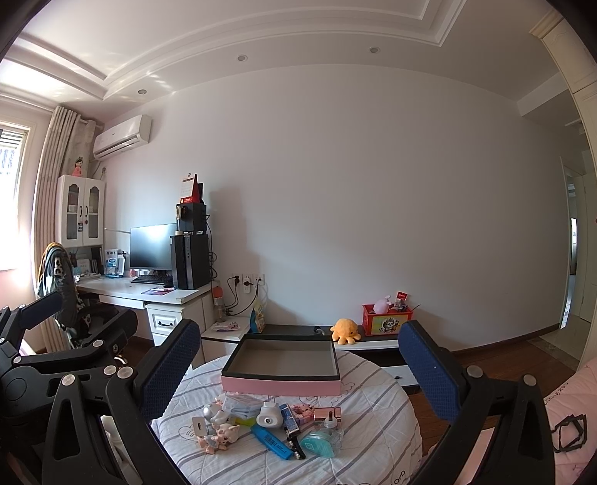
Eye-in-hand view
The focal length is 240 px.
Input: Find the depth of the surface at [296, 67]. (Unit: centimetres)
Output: 169.7 centimetres
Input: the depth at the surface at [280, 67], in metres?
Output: 1.712 metres
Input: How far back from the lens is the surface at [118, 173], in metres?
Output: 1.884 metres
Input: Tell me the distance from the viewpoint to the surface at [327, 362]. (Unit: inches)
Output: 24.0 inches
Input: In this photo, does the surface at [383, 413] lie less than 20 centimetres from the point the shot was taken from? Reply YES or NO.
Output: NO
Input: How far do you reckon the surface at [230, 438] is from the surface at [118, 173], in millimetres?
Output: 2613 millimetres
